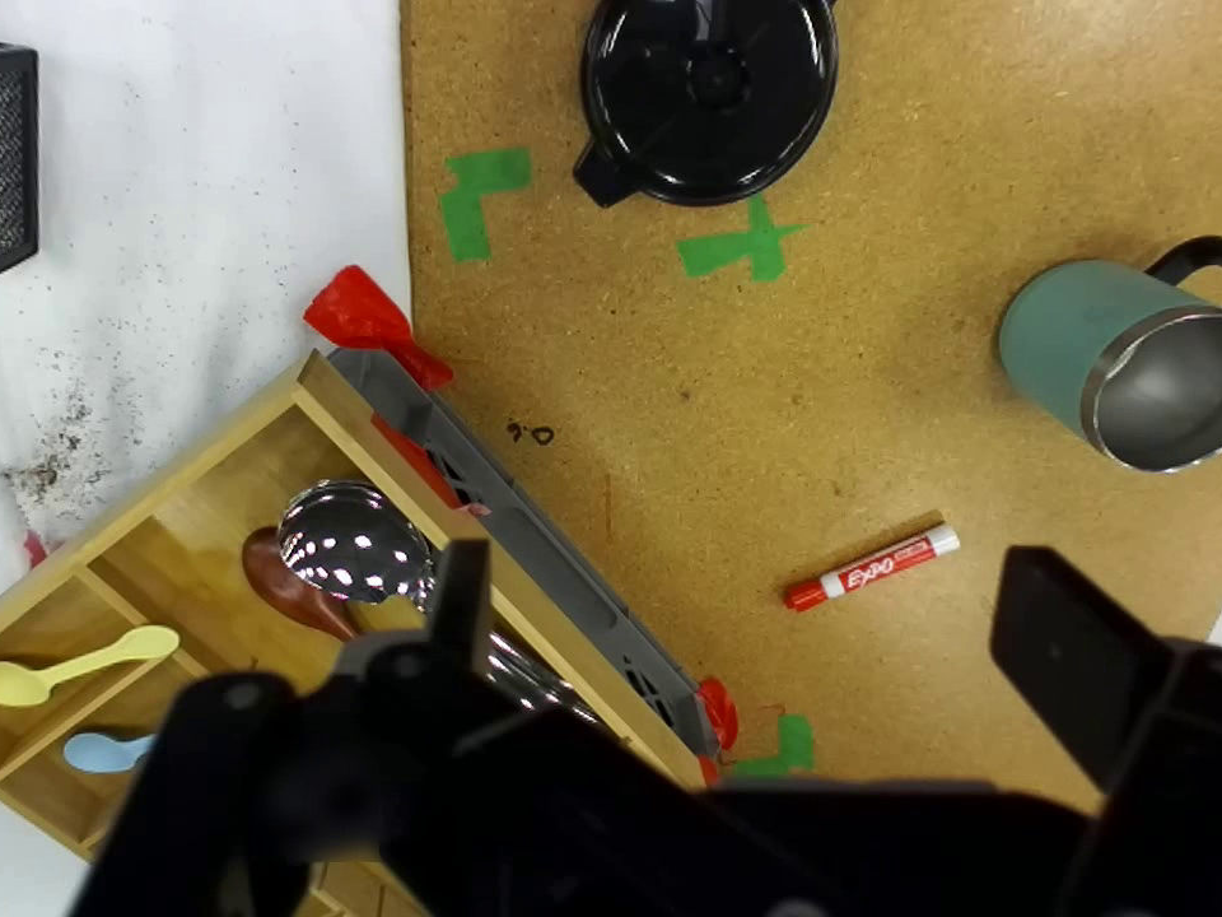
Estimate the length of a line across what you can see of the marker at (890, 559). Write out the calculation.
Physical size ~ 12.2 cm
Endpoints: (784, 602), (957, 533)
Size in the image = sqrt((957 - 784)**2 + (602 - 533)**2) = 186 px
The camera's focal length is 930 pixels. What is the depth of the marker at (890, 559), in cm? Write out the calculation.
Distance = focal length * physical size / size in the image = 930 * 12.2 / 186 = 61.0 cm
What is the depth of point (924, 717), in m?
0.711
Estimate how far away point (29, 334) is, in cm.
54.2
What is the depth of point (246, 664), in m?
0.496
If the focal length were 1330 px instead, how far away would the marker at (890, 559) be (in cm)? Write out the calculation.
Distance = focal length * physical size / size in the image = 1330 * 12.2 / 186 = 87.2 cm
